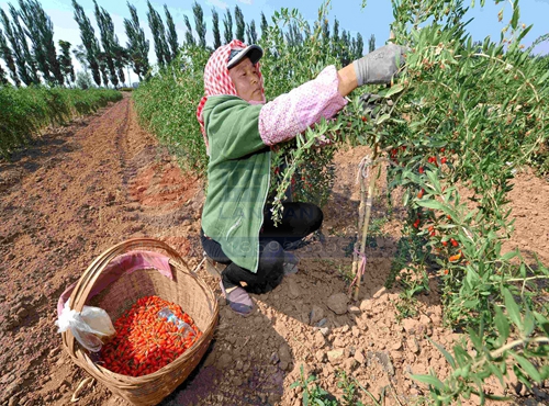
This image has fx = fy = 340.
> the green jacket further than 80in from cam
No
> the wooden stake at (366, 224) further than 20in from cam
Yes
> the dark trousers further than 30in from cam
Yes
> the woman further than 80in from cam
No
